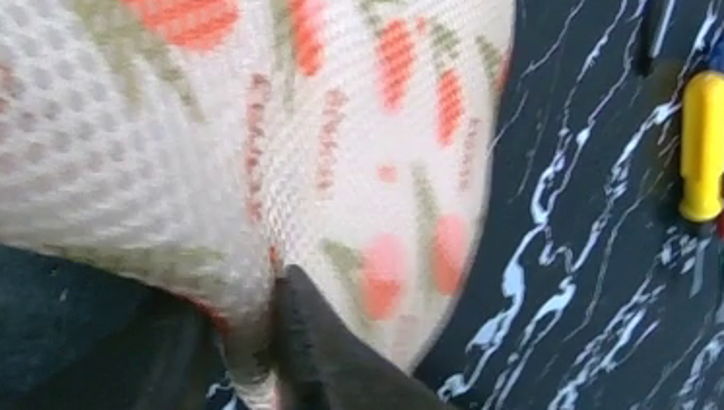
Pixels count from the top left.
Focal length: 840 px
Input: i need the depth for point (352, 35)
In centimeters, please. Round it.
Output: About 17 cm.
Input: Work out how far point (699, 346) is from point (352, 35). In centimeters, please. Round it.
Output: About 47 cm.
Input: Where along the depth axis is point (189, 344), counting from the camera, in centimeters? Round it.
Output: About 10 cm.
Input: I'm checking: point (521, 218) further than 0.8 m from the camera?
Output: No.
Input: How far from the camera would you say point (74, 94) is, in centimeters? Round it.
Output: About 10 cm.
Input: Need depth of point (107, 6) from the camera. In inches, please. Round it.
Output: About 4 in.
